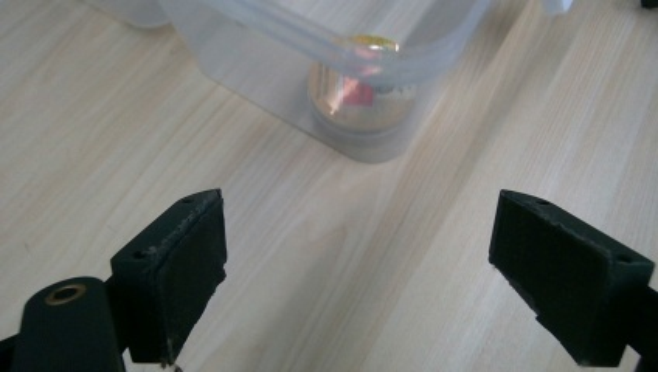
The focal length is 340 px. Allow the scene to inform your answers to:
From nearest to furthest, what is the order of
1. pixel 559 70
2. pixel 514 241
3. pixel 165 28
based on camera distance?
1. pixel 514 241
2. pixel 559 70
3. pixel 165 28

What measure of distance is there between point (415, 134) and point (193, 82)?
0.166m

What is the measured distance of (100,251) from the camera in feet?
0.679

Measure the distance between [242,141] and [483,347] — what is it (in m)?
0.192

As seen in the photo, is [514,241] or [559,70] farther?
[559,70]

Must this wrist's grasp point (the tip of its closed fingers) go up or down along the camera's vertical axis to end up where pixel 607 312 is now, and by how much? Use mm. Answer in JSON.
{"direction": "down", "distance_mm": 17}

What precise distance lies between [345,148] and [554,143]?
139 millimetres

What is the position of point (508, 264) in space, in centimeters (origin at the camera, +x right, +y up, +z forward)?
(4.9, -2.1, 9.1)

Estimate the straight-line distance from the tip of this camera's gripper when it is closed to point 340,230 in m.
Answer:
0.095

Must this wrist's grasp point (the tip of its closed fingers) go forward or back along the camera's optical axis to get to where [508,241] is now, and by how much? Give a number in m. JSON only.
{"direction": "back", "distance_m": 0.023}

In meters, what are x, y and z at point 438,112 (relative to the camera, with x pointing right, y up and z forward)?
(0.076, 0.051, 0.233)

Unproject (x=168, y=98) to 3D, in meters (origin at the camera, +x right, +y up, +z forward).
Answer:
(-0.118, 0.064, 0.245)

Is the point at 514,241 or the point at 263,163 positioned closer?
the point at 514,241

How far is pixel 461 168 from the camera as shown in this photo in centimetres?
21.8

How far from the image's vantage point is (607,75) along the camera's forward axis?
0.241 metres

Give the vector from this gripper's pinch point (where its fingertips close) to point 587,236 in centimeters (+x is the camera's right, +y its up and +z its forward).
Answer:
(4.5, -0.3, -4.3)

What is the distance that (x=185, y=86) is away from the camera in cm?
24.9

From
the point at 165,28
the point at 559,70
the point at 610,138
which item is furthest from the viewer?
the point at 165,28

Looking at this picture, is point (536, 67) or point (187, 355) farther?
point (536, 67)

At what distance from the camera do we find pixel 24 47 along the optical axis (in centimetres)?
26.7

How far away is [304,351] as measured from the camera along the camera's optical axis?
0.603 ft

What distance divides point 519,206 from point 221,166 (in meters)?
0.185

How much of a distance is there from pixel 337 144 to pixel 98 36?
216 mm

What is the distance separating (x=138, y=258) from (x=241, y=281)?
0.139 m

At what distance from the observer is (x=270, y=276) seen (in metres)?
0.198

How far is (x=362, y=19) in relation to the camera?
26.5 centimetres

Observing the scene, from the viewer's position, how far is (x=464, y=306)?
7.43 inches
